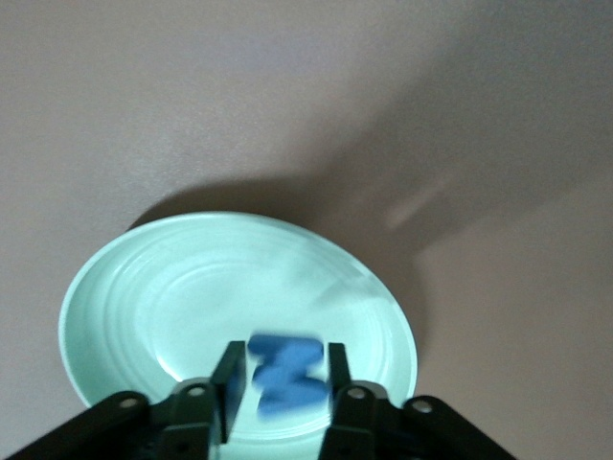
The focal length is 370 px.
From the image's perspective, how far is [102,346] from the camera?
0.736 ft

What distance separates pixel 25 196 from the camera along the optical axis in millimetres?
198

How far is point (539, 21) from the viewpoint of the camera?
15.3cm

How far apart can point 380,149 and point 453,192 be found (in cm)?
4.3

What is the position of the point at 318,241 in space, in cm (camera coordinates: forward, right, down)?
(16.9, 0.4, 0.3)

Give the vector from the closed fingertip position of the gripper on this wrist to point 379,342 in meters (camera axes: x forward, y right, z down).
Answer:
(0.048, 0.051, 0.000)

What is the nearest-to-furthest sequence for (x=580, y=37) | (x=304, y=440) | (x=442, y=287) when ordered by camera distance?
1. (x=580, y=37)
2. (x=442, y=287)
3. (x=304, y=440)

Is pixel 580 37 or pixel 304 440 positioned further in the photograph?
pixel 304 440

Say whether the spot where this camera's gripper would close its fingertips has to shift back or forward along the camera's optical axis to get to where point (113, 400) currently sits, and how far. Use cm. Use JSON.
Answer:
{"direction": "back", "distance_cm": 5.4}

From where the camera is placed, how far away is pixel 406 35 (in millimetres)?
157

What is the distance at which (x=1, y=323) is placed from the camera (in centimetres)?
23.7

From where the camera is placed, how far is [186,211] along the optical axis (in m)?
0.20

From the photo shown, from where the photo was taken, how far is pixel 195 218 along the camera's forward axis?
0.17 metres

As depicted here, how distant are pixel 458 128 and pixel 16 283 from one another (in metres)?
0.26

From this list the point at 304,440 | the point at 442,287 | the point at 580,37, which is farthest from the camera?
the point at 304,440

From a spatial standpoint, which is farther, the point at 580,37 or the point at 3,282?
the point at 3,282

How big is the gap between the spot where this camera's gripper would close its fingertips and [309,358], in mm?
13

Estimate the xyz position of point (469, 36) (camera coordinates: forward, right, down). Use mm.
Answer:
(156, 68, -84)

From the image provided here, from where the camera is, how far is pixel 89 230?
20.4cm

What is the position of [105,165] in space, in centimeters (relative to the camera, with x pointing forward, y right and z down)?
(18.7, -10.4, -3.5)

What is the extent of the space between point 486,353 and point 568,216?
94 mm

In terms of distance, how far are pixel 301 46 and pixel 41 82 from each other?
12.3cm

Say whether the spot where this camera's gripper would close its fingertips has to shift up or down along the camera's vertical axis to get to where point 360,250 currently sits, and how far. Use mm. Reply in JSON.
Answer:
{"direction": "up", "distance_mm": 53}

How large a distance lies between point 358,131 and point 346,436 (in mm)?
130

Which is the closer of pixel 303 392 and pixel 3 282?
pixel 303 392

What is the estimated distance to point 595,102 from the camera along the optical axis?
164 mm

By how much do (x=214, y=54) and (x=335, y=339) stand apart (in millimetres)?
164
